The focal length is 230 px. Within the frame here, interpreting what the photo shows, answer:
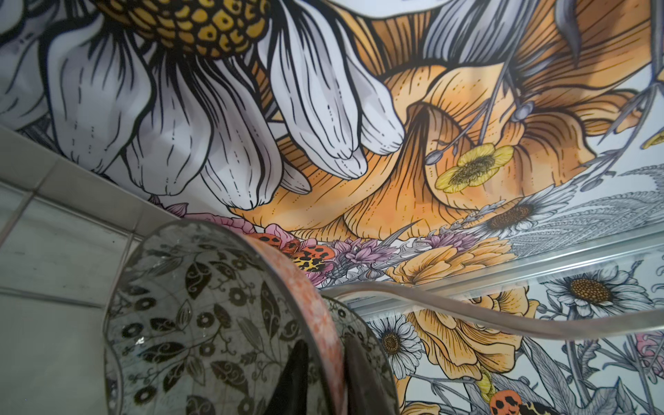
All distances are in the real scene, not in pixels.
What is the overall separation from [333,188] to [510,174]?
0.586ft

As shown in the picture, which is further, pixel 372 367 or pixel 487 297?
pixel 487 297

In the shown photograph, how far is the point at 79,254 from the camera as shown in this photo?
133 mm

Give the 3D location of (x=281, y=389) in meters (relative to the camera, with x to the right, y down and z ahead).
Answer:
(-0.013, 0.046, 0.067)

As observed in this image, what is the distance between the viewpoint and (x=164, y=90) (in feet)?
0.422

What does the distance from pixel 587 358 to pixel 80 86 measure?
0.674 m

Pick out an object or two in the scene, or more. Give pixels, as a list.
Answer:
- black-and-white floral bowl (201, 315)

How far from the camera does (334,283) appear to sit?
1.438 feet

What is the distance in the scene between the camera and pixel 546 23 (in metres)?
0.127

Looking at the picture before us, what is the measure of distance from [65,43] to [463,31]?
0.196 m

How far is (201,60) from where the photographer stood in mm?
119

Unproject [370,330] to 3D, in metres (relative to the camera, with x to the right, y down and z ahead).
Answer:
(0.029, 0.066, 0.148)

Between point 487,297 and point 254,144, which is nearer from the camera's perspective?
point 254,144

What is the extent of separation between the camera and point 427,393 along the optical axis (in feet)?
1.478

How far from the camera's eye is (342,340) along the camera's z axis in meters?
0.153

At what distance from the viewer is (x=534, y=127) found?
18.6 cm

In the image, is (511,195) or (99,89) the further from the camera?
(511,195)
